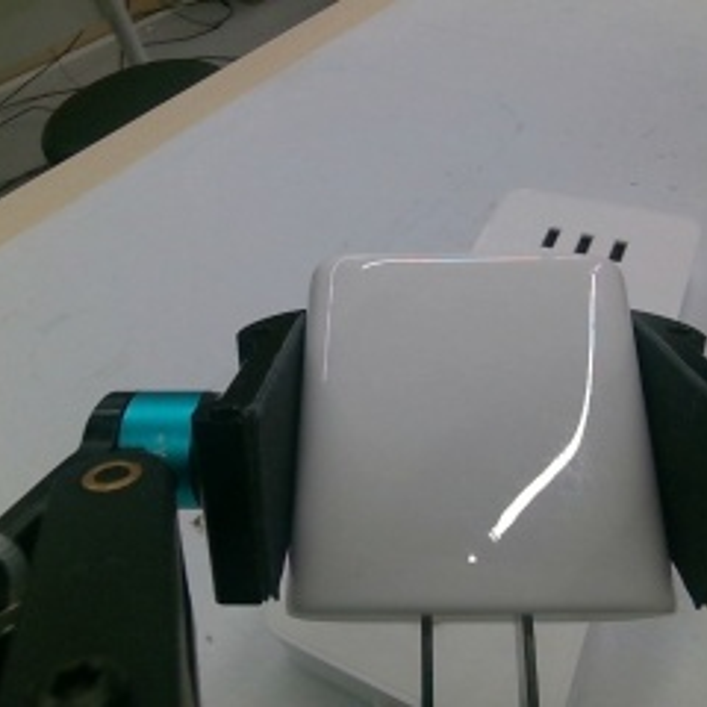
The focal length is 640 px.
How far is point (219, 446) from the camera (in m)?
0.072
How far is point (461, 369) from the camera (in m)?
0.091
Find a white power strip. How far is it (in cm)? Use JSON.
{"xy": [360, 655], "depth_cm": 17.4}
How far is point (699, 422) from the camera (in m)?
0.077
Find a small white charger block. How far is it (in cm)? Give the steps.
Location: (478, 502)
Edges: (301, 437), (646, 437)
Apparent size = 646 − 301 = 345 px
Real size ≈ 4.7 cm
Distance = focal length × real size ÷ apparent size = 640 × 4.7 ÷ 345 = 8.7 cm
